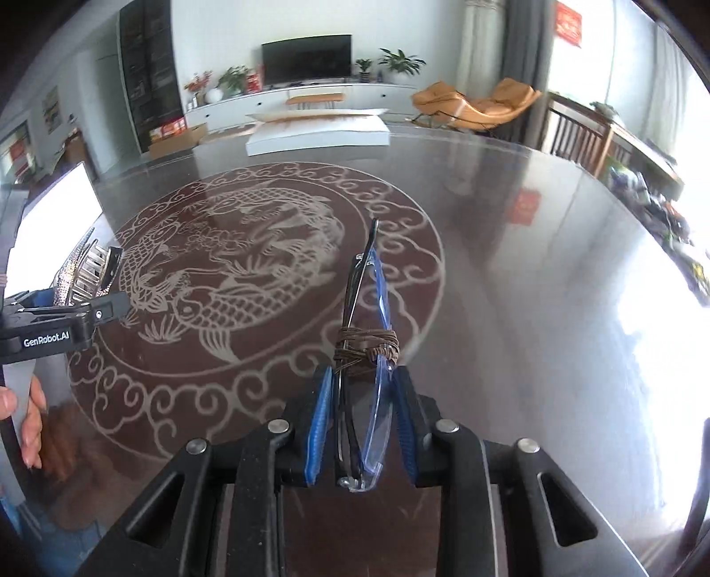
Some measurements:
**Question:** Along the viewing direction, how far away is pixel (242,192)? Roughly is fine.
**Answer:** 11 in

**Question:** Which is the more faraway one, pixel (334,218) or pixel (404,510)?
**Answer:** pixel (334,218)

**Question:** i need the depth for pixel (566,434)
Roughly is fine.
**Answer:** 4 in

**Question:** Pixel (373,94) is it farther from camera than pixel (469,250)?
**Answer:** yes

**Question:** Is pixel (465,85) less than 40 in out from the lens?
**Answer:** no

